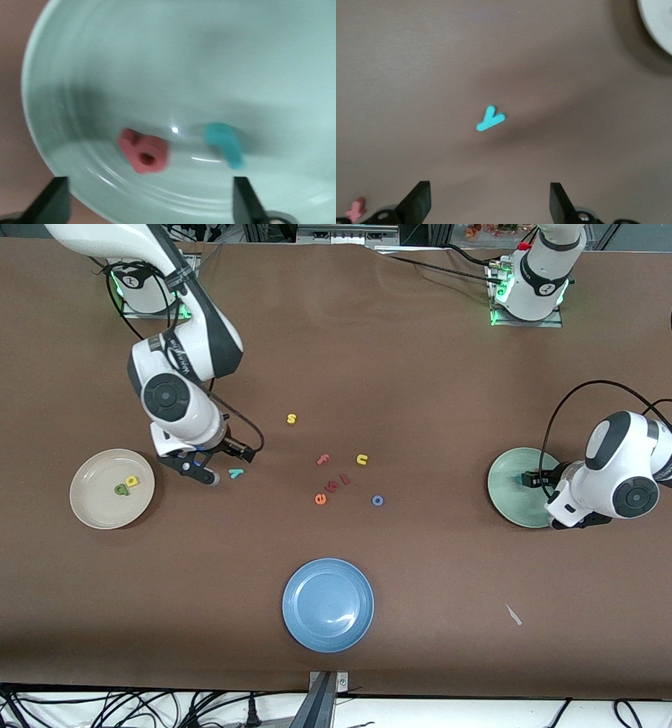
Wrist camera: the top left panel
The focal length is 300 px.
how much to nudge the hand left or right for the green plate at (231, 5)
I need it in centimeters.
right: 3.7 cm
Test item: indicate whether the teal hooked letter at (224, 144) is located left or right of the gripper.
right
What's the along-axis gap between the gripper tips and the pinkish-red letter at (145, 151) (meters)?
approximately 0.015 m
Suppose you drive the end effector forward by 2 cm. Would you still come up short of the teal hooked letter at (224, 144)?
nope
